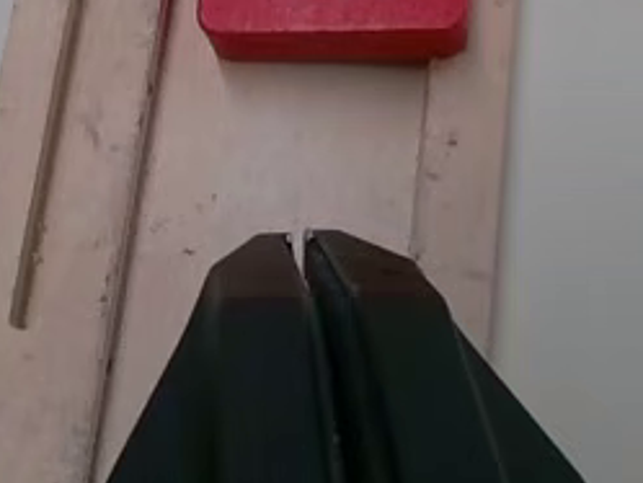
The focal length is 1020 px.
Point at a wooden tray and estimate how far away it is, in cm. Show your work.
Pixel: (138, 158)
Edges: (9, 41), (505, 132)
Size in pixels = sqrt((505 - 9)^2 + (132 - 41)^2) = 504 px
Actual size ≈ 6.1 cm
Distance = focal length * actual size / size in pixels = 1020 * 6.1 / 504 = 12.3 cm
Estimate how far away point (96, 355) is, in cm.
11.5
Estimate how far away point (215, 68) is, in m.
0.126
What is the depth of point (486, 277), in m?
0.115
